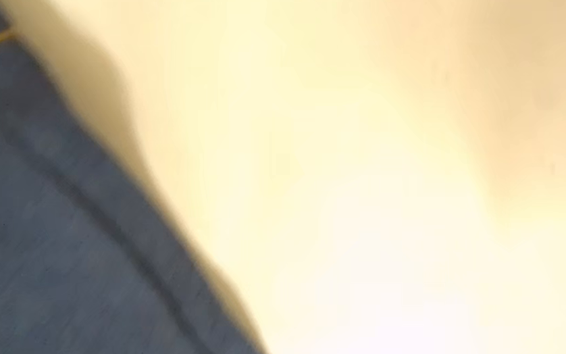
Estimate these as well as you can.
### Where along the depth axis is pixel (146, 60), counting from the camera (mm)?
107

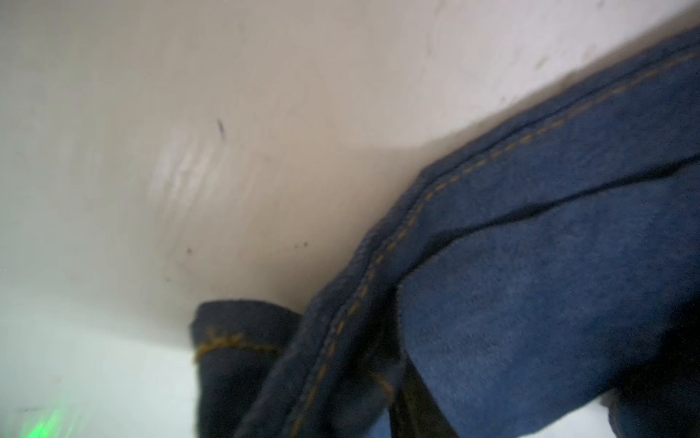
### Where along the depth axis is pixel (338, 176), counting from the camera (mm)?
65

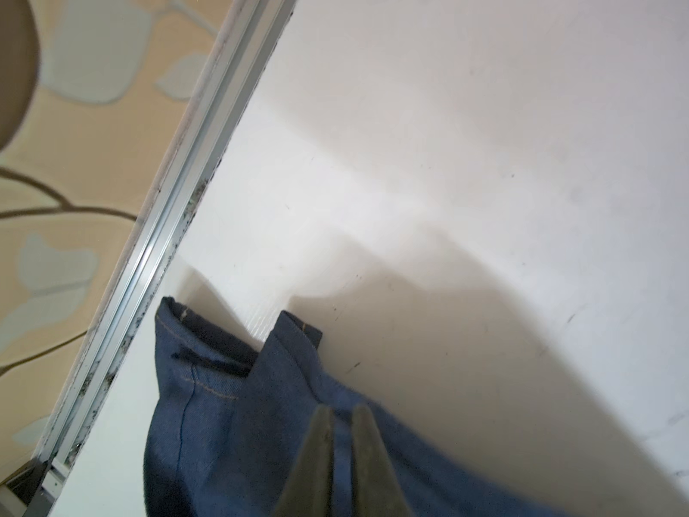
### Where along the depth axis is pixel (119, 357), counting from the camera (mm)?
254

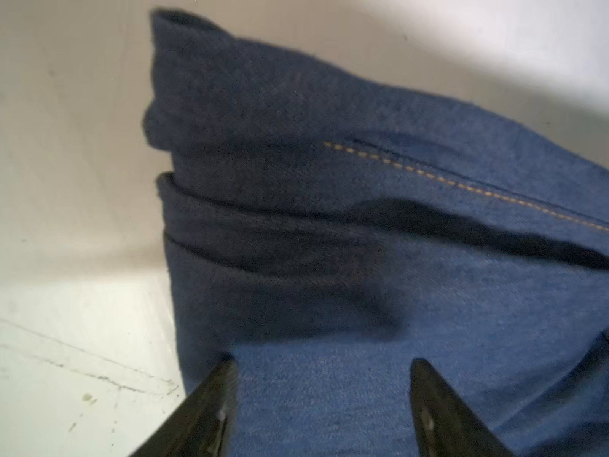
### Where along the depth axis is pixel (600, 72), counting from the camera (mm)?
120

